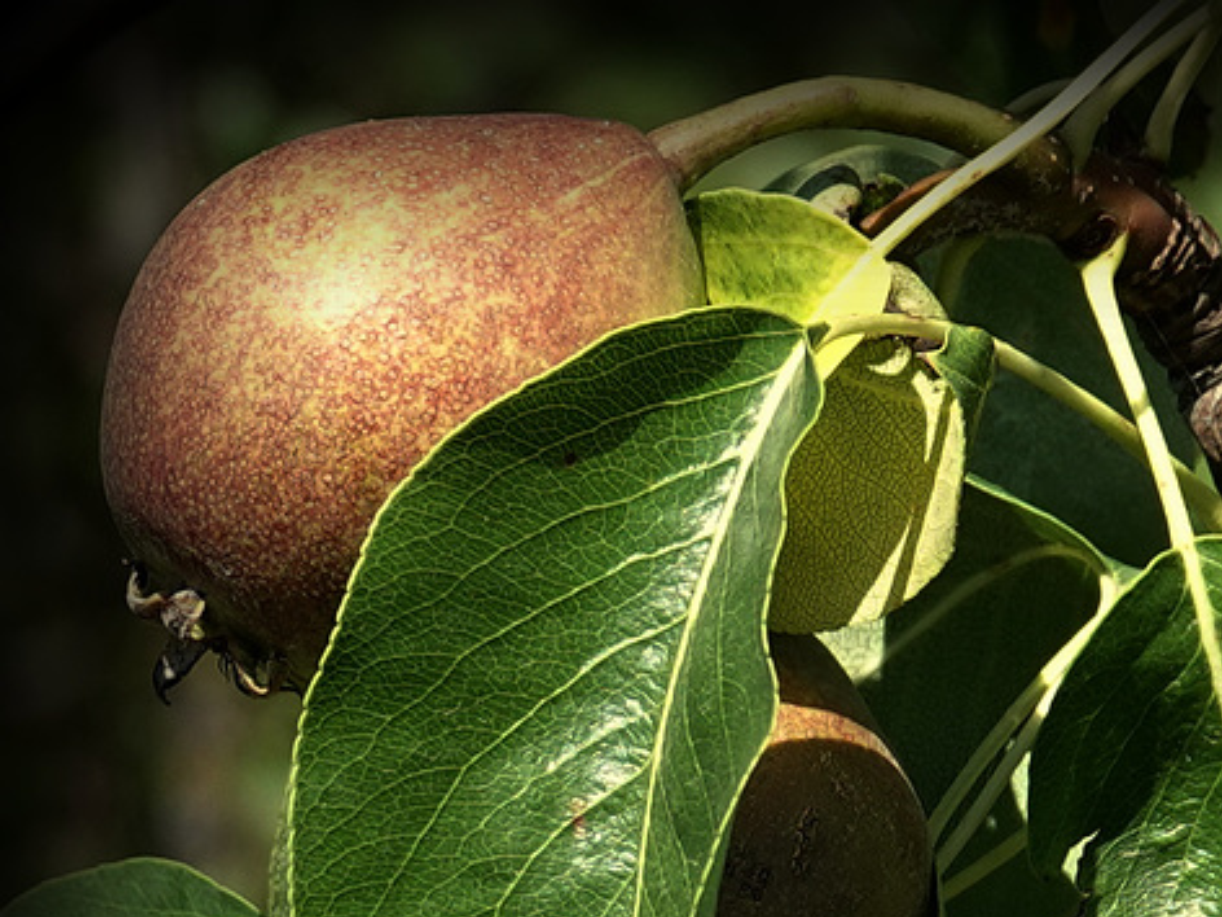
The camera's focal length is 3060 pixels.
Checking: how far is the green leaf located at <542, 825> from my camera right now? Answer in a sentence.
The green leaf located at <542, 825> sits 10.2 inches from the camera.
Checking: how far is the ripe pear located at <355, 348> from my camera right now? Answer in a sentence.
The ripe pear located at <355, 348> sits 10.5 inches from the camera.
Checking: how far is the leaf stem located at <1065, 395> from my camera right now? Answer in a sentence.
The leaf stem located at <1065, 395> sits 12.0 inches from the camera.
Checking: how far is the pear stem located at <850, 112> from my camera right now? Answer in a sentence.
The pear stem located at <850, 112> sits 11.7 inches from the camera.
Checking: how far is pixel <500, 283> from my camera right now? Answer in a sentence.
Pixel <500, 283> sits 10.7 inches from the camera.
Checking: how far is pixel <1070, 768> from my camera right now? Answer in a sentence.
Pixel <1070, 768> sits 11.5 inches from the camera.
